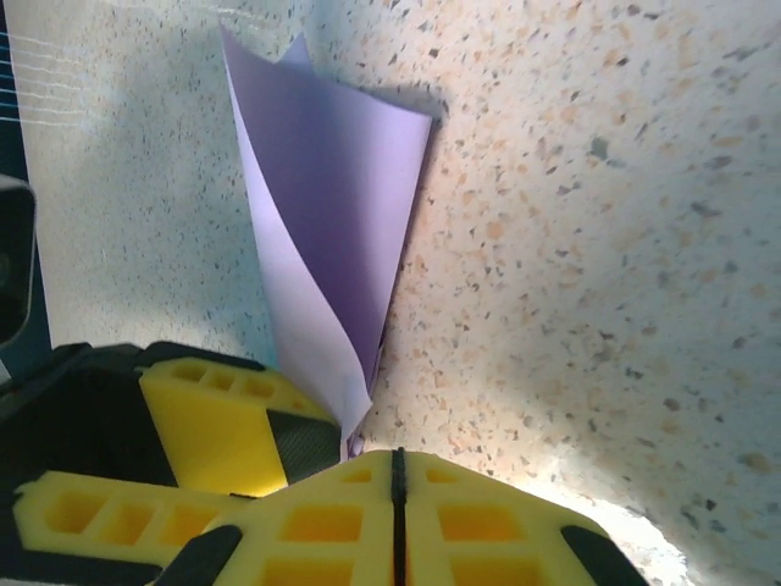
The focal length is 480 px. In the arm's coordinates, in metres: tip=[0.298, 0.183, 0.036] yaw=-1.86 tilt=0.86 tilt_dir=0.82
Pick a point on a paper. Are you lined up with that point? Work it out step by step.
Paper: at (332, 155)
Where the gripper would land if lowered vertically: (489, 433)
Gap right in the image ≈ -0.048 m
Gap up in the image ≈ 0.070 m
Image right, in the arm's axes = (cos(yaw), sin(yaw)) = (cos(-1.86), sin(-1.86)) = (-0.285, -0.958)
Image up, in the arm's axes = (-sin(yaw), cos(yaw)) = (0.958, -0.285)
Move = gap right · image right + gap up · image up = -0.048 · (-0.285, -0.958) + 0.070 · (0.958, -0.285) = (0.081, 0.026) m
Goal = tip + move = (0.298, 0.183) + (0.081, 0.026) = (0.379, 0.209) m
Distance to move = √(0.081² + 0.026²) = 0.085 m
Lined up (within 0.02 m)? 0.085 ≥ 0.02, so no
